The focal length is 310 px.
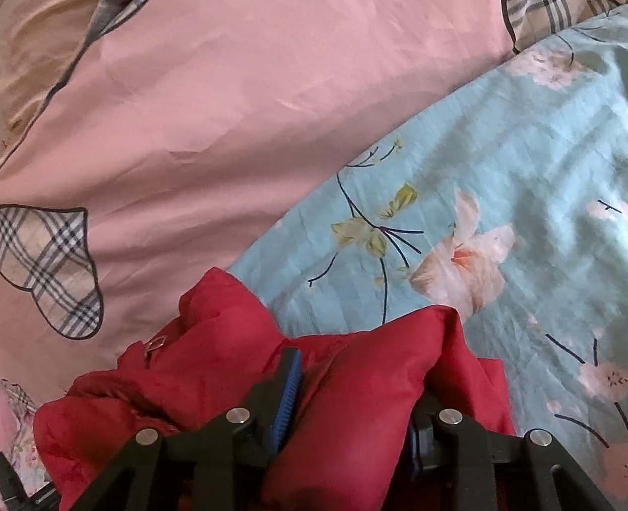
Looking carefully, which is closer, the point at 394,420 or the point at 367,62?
the point at 394,420

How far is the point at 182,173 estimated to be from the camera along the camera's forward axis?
0.223m

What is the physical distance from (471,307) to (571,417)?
0.078 metres

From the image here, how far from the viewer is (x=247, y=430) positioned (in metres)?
0.072

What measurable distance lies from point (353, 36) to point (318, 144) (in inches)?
3.53

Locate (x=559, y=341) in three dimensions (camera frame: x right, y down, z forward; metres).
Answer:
(0.108, 0.036, 0.101)

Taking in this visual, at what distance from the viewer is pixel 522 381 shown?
0.107m

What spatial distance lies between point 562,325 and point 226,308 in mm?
190

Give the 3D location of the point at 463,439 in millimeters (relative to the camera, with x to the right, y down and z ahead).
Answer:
(37, 45, 61)

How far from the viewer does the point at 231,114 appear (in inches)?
8.01

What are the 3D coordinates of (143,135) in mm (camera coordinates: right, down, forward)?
(-133, -94, 204)

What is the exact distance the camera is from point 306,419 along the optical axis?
76mm

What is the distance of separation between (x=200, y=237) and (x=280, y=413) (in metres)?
0.219

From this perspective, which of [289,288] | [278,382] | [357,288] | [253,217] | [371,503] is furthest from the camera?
[253,217]

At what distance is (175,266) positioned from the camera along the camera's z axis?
0.932 feet

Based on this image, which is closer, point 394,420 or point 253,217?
point 394,420

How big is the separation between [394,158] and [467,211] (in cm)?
7.5

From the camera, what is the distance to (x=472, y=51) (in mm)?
186

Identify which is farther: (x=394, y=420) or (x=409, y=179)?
(x=409, y=179)

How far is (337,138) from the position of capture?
225 millimetres

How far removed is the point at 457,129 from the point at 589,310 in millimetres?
145

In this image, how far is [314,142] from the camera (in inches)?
8.84

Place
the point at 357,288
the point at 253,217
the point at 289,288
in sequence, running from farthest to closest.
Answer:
the point at 253,217, the point at 289,288, the point at 357,288
